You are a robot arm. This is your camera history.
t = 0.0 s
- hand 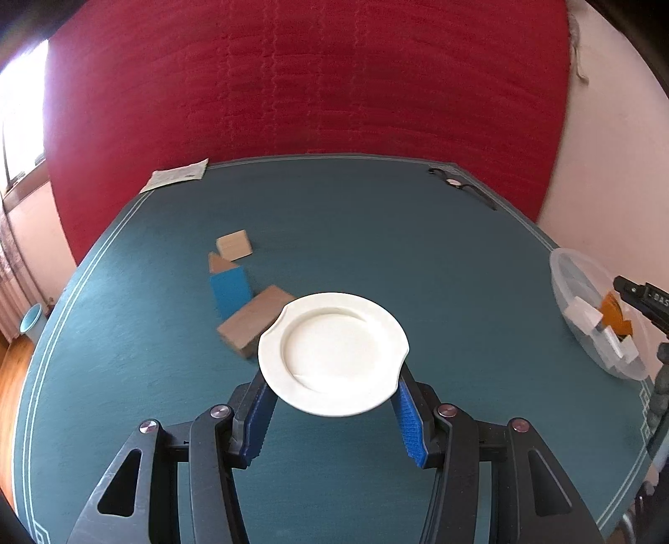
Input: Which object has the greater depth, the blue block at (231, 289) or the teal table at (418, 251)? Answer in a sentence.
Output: In this photo, of the blue block at (231, 289) and the teal table at (418, 251), the more distant one is the teal table.
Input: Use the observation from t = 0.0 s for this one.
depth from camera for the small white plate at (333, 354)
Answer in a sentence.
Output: The distance between the camera and the small white plate at (333, 354) comes out to 112 millimeters.
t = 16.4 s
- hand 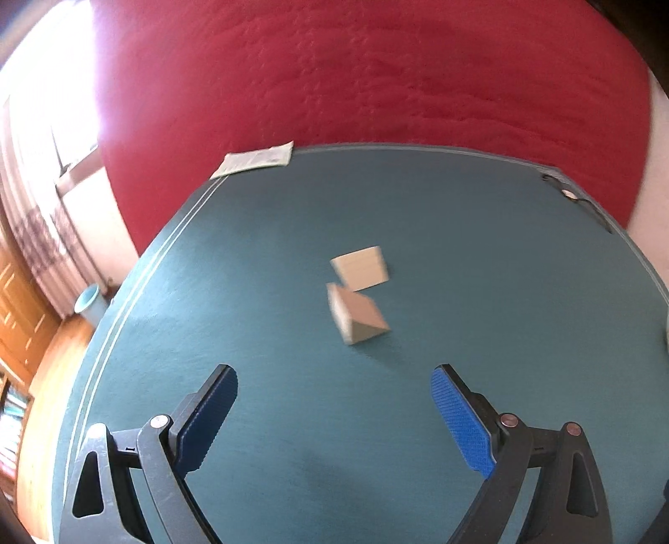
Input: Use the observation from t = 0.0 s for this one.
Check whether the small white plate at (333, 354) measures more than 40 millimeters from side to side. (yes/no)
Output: yes
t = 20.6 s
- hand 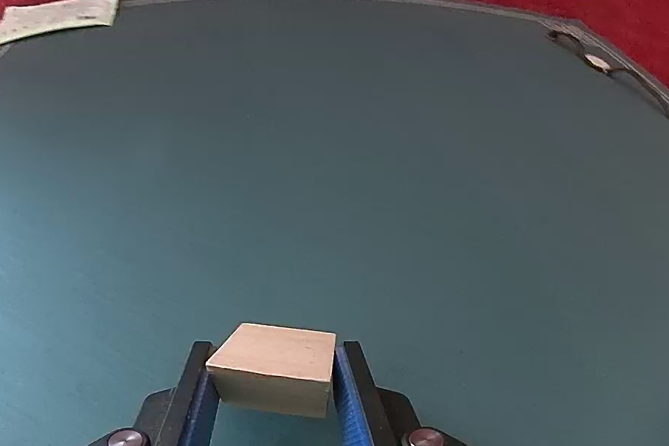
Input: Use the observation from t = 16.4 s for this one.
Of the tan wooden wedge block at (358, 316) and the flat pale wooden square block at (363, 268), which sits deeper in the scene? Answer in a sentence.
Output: Of the tan wooden wedge block at (358, 316) and the flat pale wooden square block at (363, 268), the more distant from the viewpoint is the flat pale wooden square block.
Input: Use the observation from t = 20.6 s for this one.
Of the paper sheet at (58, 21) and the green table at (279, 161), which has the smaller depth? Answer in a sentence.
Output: Between the paper sheet at (58, 21) and the green table at (279, 161), the one closer to the camera is the green table.
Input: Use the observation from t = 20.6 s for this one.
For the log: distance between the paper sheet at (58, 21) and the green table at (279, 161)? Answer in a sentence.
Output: The actual distance between the paper sheet at (58, 21) and the green table at (279, 161) is close to 329 millimeters.
